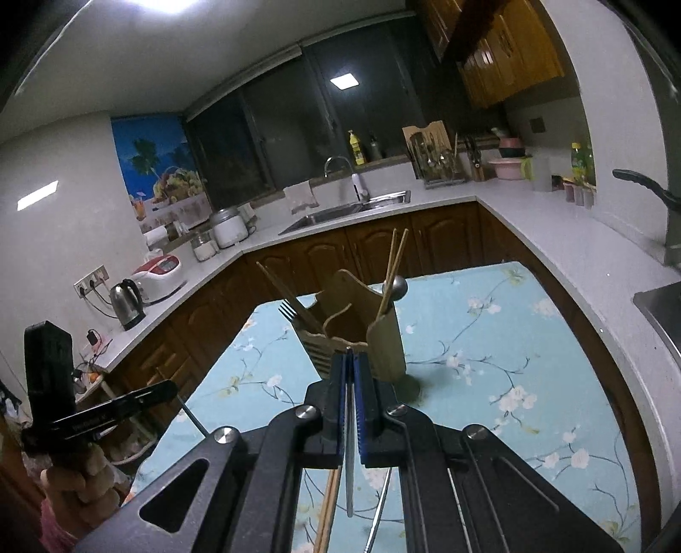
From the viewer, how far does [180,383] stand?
102.7 cm

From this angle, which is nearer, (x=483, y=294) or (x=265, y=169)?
(x=483, y=294)

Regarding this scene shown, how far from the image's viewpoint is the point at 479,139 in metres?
1.396

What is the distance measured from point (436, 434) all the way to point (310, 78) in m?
2.304

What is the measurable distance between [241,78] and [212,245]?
152.0 cm

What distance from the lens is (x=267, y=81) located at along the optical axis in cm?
161.4

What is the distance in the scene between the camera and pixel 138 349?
85.1 centimetres

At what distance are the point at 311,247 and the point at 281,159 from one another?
103.5cm

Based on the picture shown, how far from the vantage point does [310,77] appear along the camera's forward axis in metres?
1.549

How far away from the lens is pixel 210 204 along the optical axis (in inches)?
87.70

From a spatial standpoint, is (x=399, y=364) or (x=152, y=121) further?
(x=152, y=121)

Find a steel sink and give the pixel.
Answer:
(340, 212)

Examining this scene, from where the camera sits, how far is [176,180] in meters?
1.804

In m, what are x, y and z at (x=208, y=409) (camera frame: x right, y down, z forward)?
(-0.285, 0.244, 0.449)

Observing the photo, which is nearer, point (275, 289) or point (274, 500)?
point (274, 500)

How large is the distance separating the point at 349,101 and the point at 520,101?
124.1 centimetres

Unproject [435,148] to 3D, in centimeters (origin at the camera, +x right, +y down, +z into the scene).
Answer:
(54.7, -87.6, 136.5)

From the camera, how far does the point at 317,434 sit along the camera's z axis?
7.3 cm
